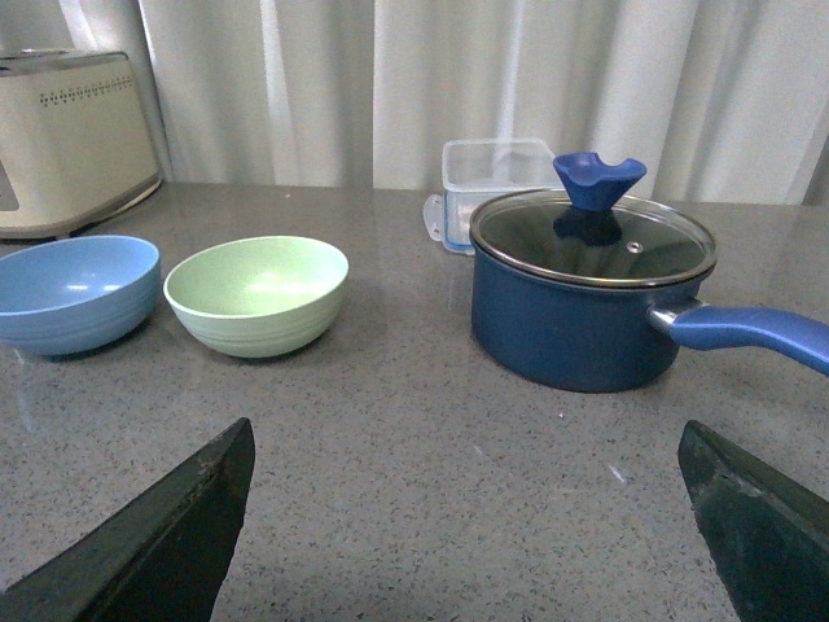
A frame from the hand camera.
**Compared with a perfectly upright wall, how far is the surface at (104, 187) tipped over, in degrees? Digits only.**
0

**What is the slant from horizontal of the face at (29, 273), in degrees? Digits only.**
60

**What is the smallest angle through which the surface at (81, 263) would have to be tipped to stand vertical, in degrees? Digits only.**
33

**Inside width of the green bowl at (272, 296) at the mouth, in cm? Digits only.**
12.9

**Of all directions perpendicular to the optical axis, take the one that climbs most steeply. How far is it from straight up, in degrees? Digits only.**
30

